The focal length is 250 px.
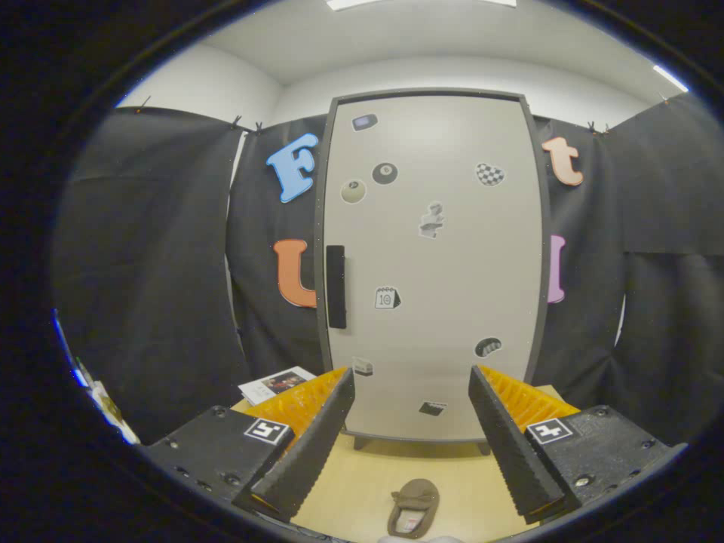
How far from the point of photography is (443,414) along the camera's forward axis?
1.261ft

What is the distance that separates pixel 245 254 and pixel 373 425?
3.197 ft

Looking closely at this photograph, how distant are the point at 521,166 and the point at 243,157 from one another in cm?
130.7

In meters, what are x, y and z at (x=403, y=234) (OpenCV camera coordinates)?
(0.063, -0.068, 0.381)

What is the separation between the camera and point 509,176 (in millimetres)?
322

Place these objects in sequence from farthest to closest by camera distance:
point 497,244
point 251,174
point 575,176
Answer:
point 251,174, point 575,176, point 497,244

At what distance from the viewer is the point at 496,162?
1.073 ft

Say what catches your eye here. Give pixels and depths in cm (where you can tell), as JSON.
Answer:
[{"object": "dark vertical handle", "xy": [336, 286], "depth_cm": 41.3}, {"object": "wooden tabletop", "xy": [362, 483]}, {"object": "shoe cabinet", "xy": [437, 264], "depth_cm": 36.8}, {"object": "brown shoe", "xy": [415, 507]}]

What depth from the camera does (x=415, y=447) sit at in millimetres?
498

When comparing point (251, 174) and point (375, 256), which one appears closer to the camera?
point (375, 256)

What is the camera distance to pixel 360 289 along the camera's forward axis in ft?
1.336

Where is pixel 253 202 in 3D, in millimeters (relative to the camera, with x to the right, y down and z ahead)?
(-540, -379, 1080)

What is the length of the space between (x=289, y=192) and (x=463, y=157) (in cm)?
87.5

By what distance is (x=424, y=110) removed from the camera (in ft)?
1.182

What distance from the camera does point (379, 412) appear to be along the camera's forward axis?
42.5 cm

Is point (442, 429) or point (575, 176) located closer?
point (442, 429)

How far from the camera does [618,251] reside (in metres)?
0.675

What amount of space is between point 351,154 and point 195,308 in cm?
99.3
